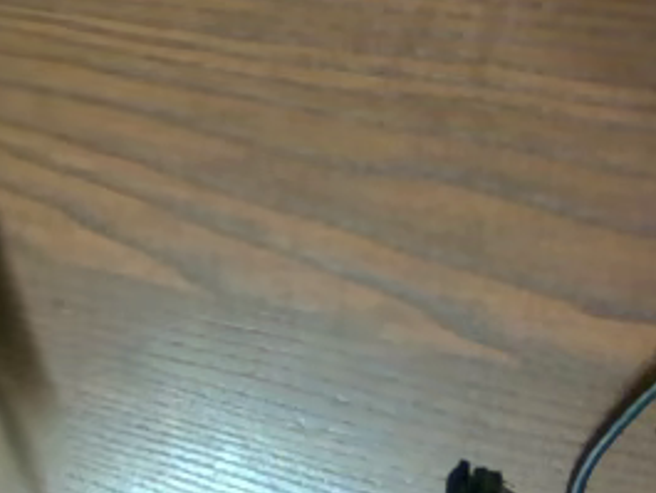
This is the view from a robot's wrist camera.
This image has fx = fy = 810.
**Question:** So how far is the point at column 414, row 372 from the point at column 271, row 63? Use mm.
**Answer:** About 115 millimetres

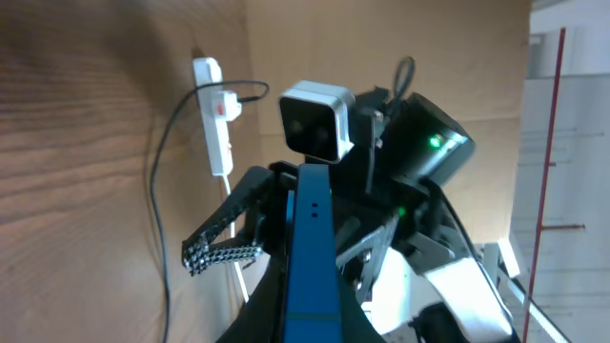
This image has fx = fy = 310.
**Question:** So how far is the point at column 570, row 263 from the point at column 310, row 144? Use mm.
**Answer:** About 3971 millimetres

